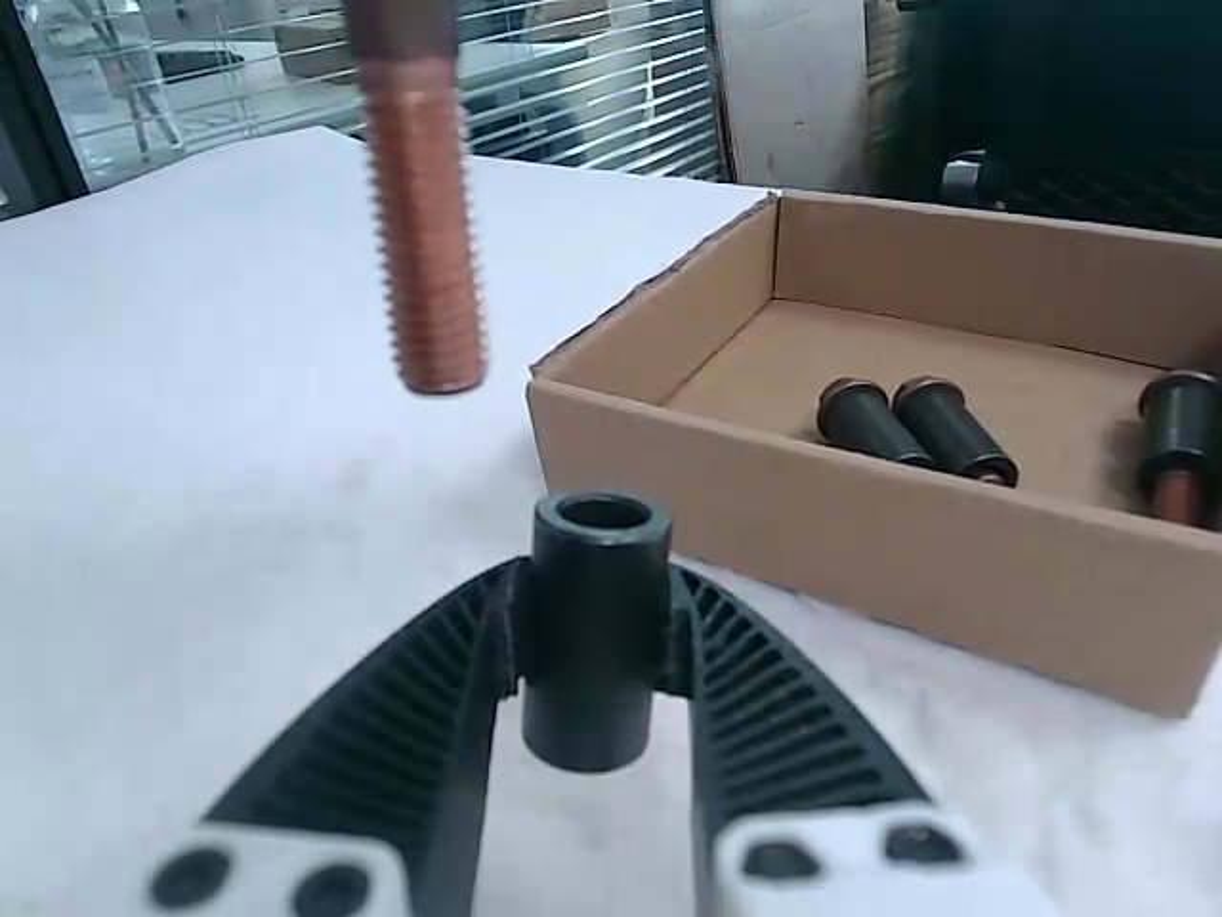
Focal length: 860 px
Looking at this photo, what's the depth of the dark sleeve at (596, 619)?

approx. 11.6cm

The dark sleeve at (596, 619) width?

approx. 2.5cm

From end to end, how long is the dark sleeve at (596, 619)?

approx. 4.0cm

